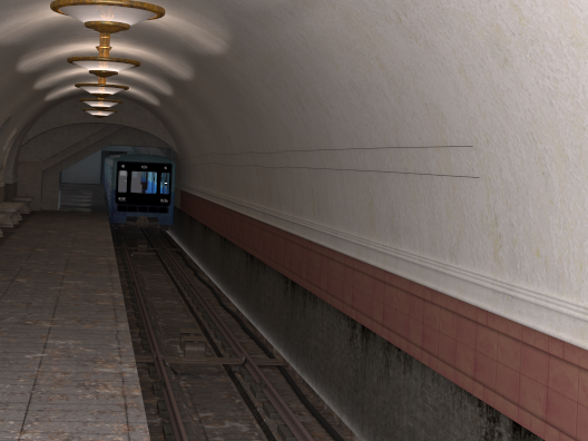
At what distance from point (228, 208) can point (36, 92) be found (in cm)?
607

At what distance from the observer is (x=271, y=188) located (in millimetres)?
16268

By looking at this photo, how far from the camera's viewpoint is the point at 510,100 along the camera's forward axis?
254 inches

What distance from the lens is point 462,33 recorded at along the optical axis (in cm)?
656

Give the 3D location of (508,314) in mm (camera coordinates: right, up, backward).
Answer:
(1474, -646, -7069)

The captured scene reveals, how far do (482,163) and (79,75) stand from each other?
707 inches

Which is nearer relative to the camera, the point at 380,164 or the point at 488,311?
the point at 488,311

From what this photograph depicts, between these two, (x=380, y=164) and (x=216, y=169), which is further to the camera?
(x=216, y=169)

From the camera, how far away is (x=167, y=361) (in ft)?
46.7

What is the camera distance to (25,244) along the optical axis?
20.9 meters

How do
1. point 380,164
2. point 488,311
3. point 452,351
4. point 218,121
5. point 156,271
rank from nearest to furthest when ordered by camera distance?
point 488,311 < point 452,351 < point 380,164 < point 218,121 < point 156,271

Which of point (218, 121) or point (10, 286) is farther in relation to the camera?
point (218, 121)

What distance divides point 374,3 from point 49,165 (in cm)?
2737

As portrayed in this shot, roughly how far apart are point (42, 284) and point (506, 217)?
30.5 feet

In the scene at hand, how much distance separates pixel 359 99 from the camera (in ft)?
31.7

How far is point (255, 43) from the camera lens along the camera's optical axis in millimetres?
11818

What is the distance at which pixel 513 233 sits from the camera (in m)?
6.99

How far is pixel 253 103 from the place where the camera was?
49.3 feet

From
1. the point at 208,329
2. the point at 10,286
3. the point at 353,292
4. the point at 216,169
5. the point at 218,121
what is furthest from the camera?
the point at 216,169

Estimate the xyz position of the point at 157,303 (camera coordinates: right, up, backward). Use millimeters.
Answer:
(-2945, -1792, -21253)

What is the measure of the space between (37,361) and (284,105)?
5269mm

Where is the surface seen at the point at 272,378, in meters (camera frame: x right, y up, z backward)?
(-0.31, -2.20, -14.01)

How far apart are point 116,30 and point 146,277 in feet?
58.0
